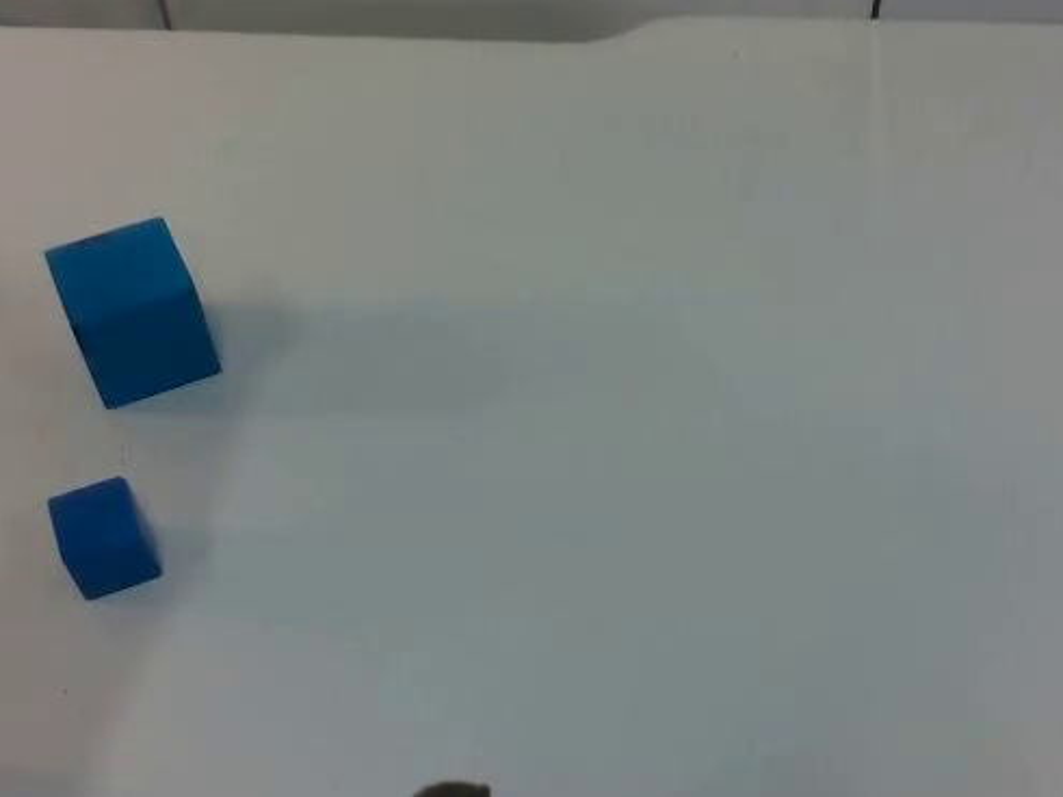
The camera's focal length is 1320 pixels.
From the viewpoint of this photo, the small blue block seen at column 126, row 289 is 516 millimeters away.
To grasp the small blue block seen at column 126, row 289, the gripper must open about 48 millimeters.
